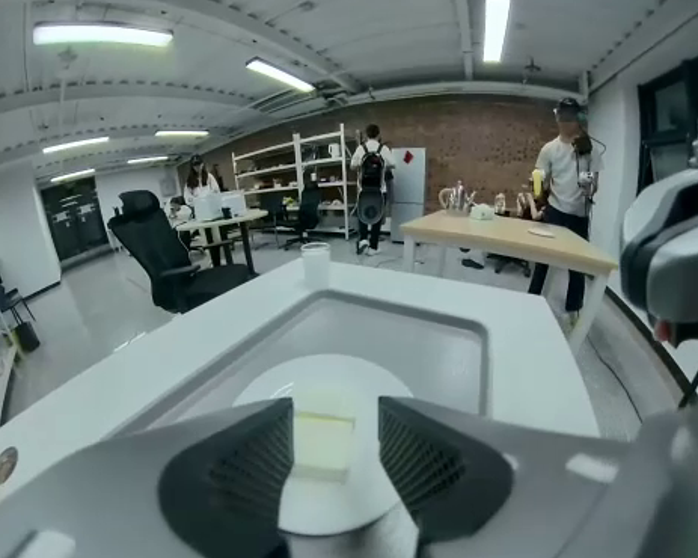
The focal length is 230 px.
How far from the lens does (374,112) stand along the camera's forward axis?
3.139m

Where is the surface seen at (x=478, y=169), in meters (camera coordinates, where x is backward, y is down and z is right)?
(-2.827, -1.554, 1.825)

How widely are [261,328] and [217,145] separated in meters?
6.286

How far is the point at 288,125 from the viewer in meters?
3.800

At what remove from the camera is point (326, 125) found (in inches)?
139.15

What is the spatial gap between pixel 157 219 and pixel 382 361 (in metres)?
1.515

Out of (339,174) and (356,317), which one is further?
(339,174)

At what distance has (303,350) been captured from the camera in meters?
0.212

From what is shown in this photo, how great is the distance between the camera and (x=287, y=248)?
10.790 ft

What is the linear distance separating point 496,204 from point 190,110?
5.019 metres

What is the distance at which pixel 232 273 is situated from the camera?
4.054 feet

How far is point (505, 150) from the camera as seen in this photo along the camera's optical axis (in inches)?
101.30

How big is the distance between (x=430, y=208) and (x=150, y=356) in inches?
142.81

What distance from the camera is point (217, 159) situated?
4852mm

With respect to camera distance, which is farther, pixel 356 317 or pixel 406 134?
pixel 406 134

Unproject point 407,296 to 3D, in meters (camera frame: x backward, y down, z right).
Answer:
(-0.345, 0.026, 0.091)

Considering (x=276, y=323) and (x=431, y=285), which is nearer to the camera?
(x=276, y=323)

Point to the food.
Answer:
[323, 442]

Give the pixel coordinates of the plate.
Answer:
(364, 377)
